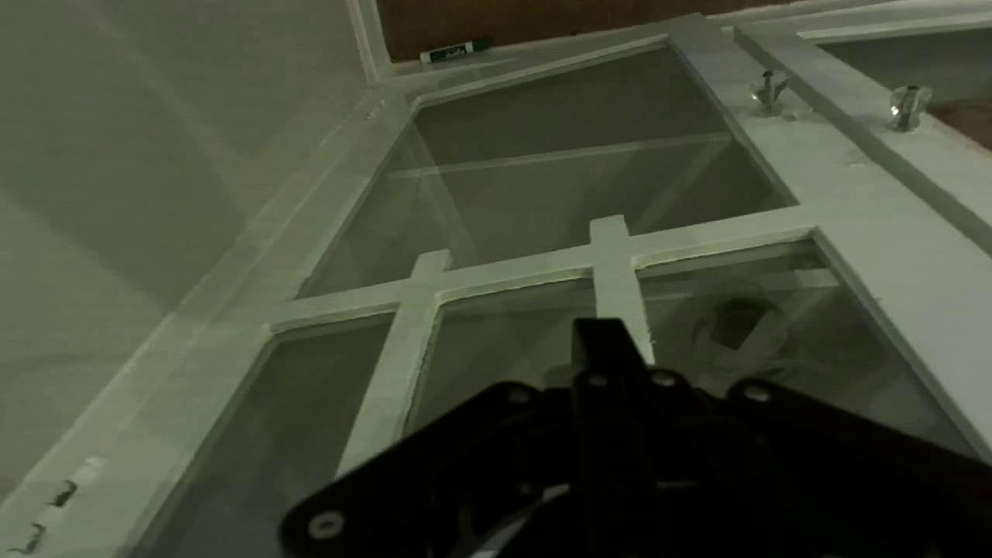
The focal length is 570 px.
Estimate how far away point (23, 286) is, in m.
0.280
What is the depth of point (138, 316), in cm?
35.3
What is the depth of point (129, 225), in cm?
35.8
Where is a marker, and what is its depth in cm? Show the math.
Position in the image: (449, 52)
Endpoints: (420, 59), (491, 42)
Apparent span = sqrt((491 - 420)**2 + (59 - 42)**2) = 73 px
Actual span ~ 12.7 cm
Distance = focal length * actual span / apparent span = 570 * 12.7 / 73 = 99.2 cm
